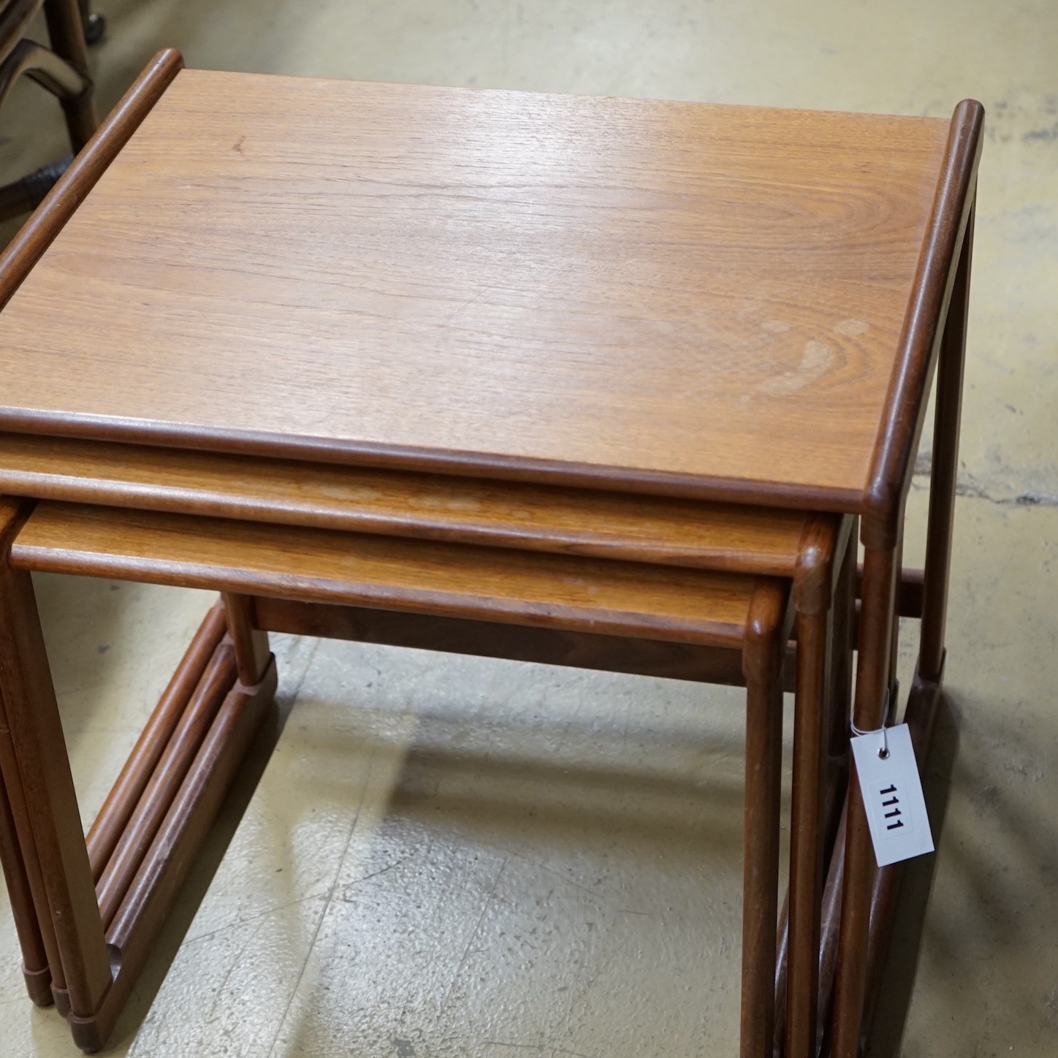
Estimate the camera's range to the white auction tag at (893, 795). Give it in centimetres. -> 141.3 centimetres.
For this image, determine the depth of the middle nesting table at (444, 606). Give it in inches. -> 53.4 inches.
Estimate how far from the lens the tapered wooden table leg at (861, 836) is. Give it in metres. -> 1.456 metres.
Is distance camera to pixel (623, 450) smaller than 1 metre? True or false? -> False.
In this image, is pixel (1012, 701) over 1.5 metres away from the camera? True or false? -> True.
